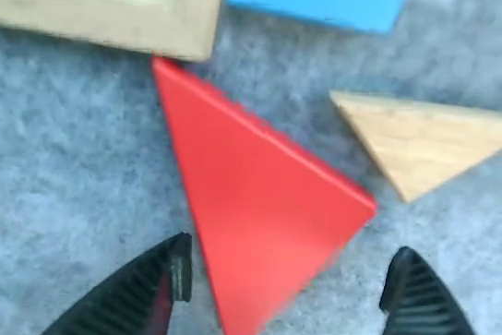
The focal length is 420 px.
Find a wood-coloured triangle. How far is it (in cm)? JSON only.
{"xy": [419, 140], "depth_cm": 9.7}
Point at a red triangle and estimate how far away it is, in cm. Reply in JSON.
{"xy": [262, 224], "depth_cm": 10.6}
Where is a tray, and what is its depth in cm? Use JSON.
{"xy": [97, 11], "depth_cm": 8.7}
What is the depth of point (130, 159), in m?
0.109
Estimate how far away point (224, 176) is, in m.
0.101
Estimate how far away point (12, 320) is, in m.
0.136
